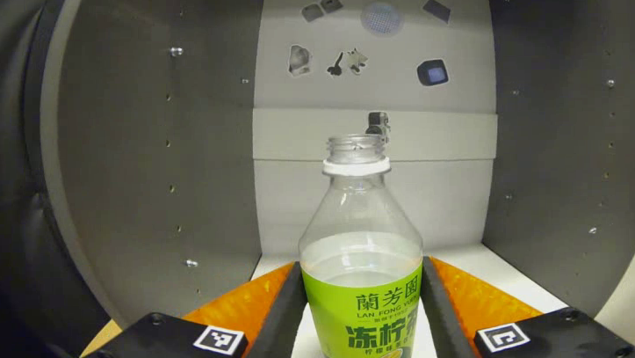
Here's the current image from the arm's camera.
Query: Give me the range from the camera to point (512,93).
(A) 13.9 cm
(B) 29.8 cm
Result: B
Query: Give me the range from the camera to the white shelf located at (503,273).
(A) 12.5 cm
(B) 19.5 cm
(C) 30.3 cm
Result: C
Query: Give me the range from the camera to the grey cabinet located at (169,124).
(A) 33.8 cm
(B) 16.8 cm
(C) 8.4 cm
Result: B
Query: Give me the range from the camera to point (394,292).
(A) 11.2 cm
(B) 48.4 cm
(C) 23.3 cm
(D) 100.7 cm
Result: A
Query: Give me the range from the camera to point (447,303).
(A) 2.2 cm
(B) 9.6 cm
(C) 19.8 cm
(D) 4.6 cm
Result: B
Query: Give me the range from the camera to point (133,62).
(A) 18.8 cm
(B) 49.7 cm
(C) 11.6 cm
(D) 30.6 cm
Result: C
